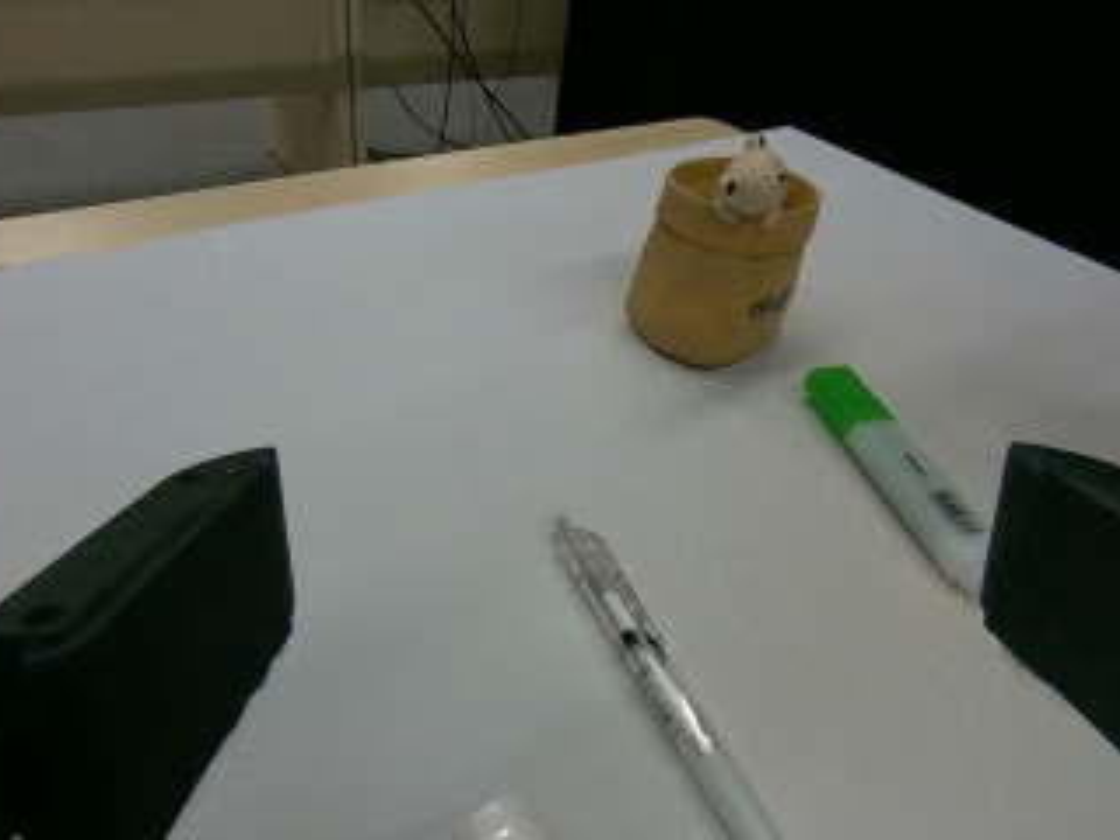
The tan sack-shaped pot located at <722, 264> width? Spell it out.
Seven centimetres
Can u tell how long the tan sack-shaped pot located at <722, 264> is
Spell it out.
Ten centimetres
Quick check: how far is the tan sack-shaped pot located at <722, 264> from the green-capped highlighter located at <897, 470>? Spell it out.
Eleven centimetres
Give the depth of the green-capped highlighter located at <897, 470> relative to the camera. Spell it out.
Thirty centimetres
Tell me how far into the scene the tan sack-shaped pot located at <722, 264> sits, measured from the camera. Spell it out.
Thirty-three centimetres
